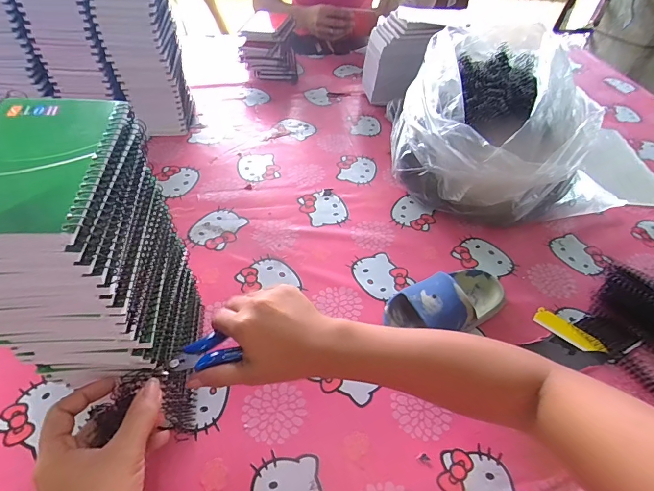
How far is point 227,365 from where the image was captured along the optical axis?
1.075 ft

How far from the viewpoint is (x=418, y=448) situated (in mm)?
393

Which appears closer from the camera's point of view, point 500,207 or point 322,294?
point 322,294

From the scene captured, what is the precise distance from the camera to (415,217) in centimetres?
62.1

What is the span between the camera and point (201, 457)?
376 millimetres

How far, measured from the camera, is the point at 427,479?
374mm

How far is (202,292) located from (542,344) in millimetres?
444

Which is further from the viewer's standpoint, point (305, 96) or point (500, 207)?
point (305, 96)

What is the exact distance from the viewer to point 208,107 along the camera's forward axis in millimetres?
808

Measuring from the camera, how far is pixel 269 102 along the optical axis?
33.46 inches

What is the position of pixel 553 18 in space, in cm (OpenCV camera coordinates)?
(115.0, -115.1, 191.4)

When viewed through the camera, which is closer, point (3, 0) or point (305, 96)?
point (3, 0)

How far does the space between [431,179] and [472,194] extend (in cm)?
6.5

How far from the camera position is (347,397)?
1.389 feet

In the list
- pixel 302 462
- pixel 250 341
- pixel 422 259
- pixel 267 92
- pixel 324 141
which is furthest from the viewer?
pixel 267 92

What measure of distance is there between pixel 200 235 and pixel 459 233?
0.40 meters

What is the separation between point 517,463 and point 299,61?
3.112ft

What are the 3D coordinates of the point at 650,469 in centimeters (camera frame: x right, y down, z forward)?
(19.3, 13.3, 22.6)

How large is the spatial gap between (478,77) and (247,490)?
67.9 centimetres

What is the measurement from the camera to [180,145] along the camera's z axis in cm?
71.9

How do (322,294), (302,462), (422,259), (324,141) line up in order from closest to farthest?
(302,462)
(322,294)
(422,259)
(324,141)

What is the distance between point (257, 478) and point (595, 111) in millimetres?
698

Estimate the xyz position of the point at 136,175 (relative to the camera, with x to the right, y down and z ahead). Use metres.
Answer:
(-0.141, -0.052, 0.280)
